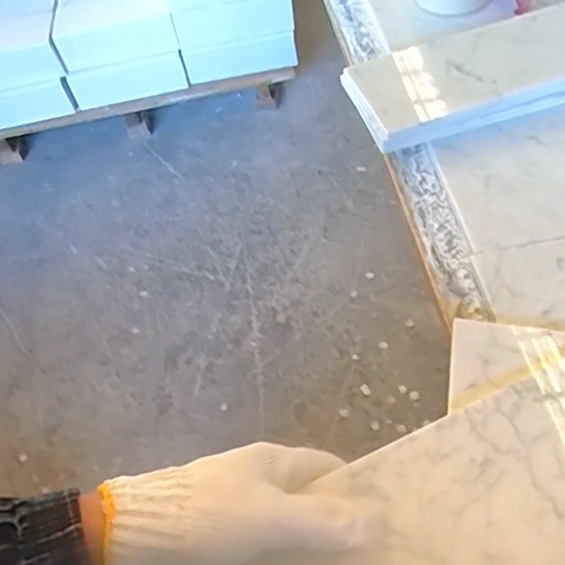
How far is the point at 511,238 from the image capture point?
17.93 inches

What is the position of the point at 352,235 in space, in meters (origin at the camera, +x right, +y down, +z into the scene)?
(0.172, -0.116, 1.443)

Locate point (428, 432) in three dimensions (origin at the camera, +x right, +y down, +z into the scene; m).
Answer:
(0.089, 0.091, 0.365)

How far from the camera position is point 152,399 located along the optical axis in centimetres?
131.3

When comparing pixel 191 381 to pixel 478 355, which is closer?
pixel 478 355

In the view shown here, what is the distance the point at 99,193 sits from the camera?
1.59 metres

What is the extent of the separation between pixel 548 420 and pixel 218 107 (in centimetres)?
149.3

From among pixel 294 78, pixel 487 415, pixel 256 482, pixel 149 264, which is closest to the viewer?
pixel 256 482

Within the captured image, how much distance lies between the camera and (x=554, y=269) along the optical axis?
0.44 m

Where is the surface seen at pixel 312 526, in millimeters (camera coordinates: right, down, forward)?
(16, 130, 324)

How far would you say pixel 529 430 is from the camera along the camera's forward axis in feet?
1.17

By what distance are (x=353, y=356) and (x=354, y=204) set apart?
40.1cm

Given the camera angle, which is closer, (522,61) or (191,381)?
(522,61)

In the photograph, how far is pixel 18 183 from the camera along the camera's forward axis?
175.7 centimetres

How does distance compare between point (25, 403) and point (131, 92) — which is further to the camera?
point (131, 92)

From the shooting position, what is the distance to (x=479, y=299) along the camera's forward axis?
0.44m

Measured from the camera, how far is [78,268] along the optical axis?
1.55m

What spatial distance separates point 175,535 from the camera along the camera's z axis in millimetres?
307

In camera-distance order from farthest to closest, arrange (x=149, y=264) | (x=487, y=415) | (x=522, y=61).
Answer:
(x=149, y=264)
(x=522, y=61)
(x=487, y=415)

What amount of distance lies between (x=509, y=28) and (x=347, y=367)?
849 millimetres

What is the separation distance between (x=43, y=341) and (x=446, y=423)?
1299 millimetres

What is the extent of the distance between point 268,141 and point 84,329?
2.254 feet

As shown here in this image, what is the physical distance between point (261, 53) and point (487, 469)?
55.56 inches
